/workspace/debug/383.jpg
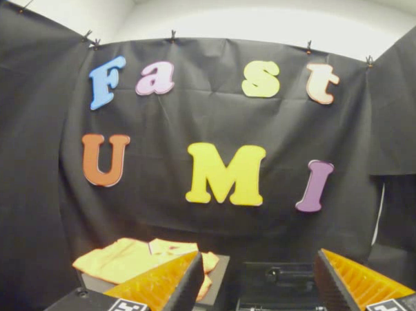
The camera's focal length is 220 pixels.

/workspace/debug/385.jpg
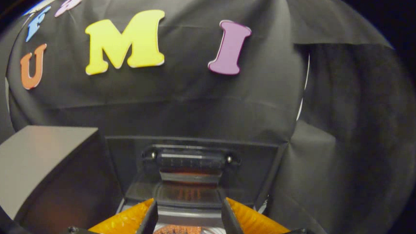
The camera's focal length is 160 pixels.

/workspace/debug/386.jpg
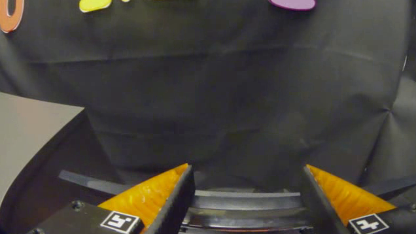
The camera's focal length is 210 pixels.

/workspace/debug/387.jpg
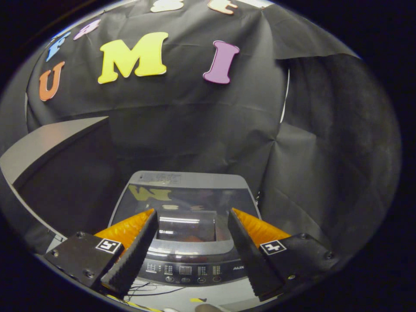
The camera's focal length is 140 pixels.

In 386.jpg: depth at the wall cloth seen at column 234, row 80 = 605 millimeters
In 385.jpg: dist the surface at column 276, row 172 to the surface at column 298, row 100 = 412 millimeters
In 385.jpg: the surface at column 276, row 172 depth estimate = 685 millimeters
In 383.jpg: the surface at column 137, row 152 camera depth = 1065 millimeters
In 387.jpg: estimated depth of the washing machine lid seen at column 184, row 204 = 348 millimeters
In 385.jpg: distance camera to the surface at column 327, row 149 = 466 millimeters
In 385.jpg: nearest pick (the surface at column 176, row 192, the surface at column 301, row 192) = The surface at column 176, row 192
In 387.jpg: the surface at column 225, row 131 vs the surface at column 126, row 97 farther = The surface at column 225, row 131
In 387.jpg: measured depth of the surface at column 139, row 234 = 84 millimeters
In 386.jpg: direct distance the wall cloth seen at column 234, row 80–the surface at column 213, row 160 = 418 millimeters
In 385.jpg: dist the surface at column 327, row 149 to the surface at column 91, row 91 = 1024 millimeters
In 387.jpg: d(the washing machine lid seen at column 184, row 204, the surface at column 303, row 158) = 555 millimeters
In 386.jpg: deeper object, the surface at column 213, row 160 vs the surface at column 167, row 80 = The surface at column 213, row 160
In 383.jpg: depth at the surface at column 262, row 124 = 995 millimeters
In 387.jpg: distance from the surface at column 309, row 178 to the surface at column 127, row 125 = 942 millimeters
